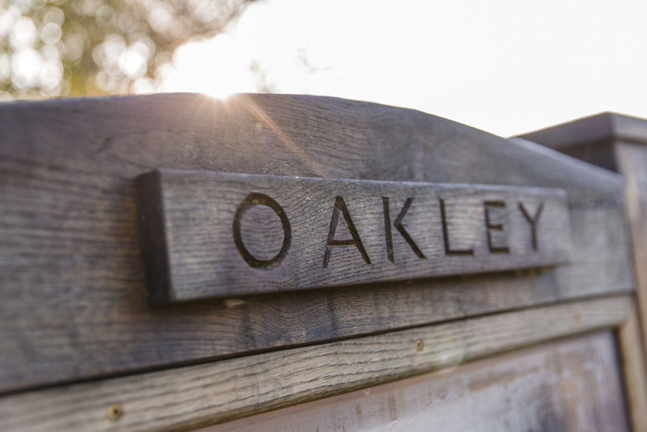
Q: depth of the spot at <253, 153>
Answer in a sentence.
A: The z-distance from the camera to the spot at <253, 153> is 630 mm.
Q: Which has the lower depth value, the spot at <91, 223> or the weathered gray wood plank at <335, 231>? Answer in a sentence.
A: Of the spot at <91, 223> and the weathered gray wood plank at <335, 231>, nearest the camera position is the spot at <91, 223>.
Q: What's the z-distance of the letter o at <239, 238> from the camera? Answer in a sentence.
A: The distance between the lens and the letter o at <239, 238> is 590 mm.
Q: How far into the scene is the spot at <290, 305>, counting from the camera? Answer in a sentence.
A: In camera coordinates, the spot at <290, 305> has a depth of 623 mm.
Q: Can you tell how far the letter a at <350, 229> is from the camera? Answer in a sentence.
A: From where the picture was taken, the letter a at <350, 229> is about 659 mm away.
